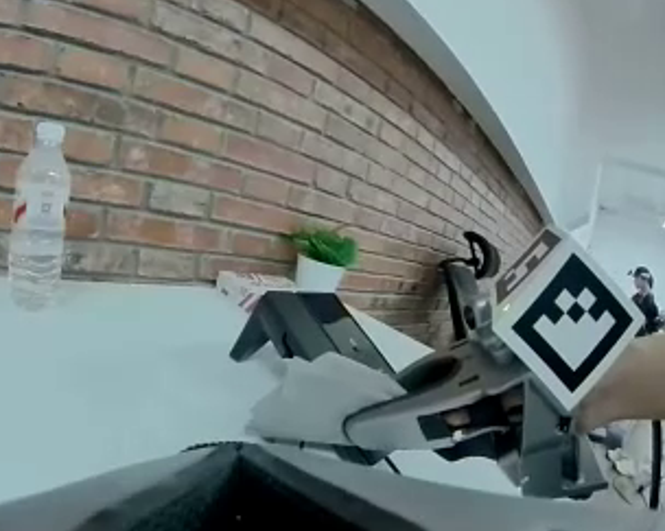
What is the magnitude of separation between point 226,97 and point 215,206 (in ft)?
0.663

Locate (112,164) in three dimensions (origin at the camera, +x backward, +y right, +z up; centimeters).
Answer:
(-42.5, -32.9, 16.5)

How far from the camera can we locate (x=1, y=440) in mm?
129

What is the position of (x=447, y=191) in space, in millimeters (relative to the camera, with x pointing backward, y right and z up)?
(-1252, 430, 273)

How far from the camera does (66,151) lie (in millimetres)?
367

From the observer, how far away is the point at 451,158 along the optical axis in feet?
3.979

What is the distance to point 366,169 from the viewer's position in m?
0.873

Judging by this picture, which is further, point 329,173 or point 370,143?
point 370,143

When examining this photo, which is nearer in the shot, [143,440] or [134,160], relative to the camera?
[143,440]

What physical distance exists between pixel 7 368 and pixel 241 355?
25.0 cm

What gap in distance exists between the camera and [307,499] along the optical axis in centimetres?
7.2

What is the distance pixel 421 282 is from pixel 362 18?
913mm

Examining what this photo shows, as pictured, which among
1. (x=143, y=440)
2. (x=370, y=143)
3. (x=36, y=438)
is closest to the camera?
(x=36, y=438)

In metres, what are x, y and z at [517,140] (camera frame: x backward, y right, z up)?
(-1.302, 0.760, 0.494)

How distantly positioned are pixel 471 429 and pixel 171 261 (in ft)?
1.721

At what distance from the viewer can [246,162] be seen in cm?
60.7

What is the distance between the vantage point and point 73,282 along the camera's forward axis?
0.408 m

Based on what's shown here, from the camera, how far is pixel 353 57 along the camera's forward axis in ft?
2.420

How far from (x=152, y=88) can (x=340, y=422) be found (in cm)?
53.3

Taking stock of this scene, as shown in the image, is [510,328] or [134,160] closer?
[510,328]

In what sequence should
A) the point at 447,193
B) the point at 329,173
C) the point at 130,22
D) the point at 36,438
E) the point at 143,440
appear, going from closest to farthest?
1. the point at 36,438
2. the point at 143,440
3. the point at 130,22
4. the point at 329,173
5. the point at 447,193

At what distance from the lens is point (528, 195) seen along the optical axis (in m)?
2.177

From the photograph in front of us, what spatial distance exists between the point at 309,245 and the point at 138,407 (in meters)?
0.527
